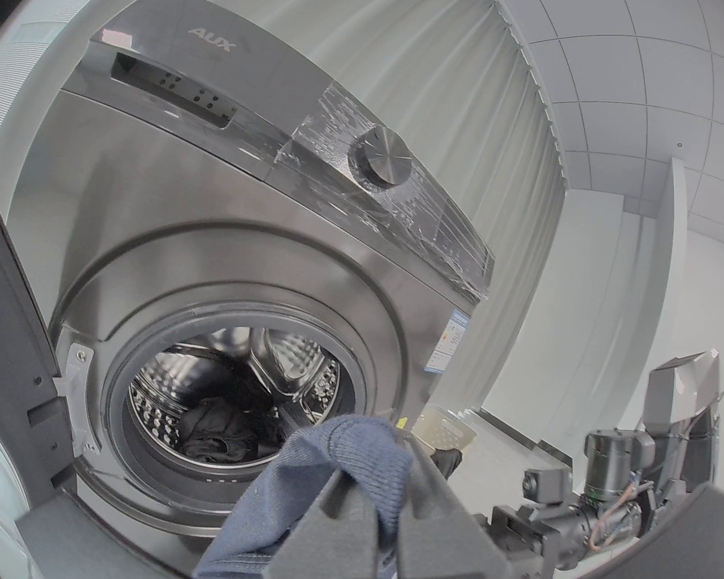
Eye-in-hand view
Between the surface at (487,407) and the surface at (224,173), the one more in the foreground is the surface at (224,173).
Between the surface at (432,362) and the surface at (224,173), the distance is 0.360 meters.
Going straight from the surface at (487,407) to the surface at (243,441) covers 2.429 meters.
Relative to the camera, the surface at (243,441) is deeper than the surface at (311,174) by 0.184 meters.
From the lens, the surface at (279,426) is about 0.466 meters away.
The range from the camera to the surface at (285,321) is 0.212 meters.
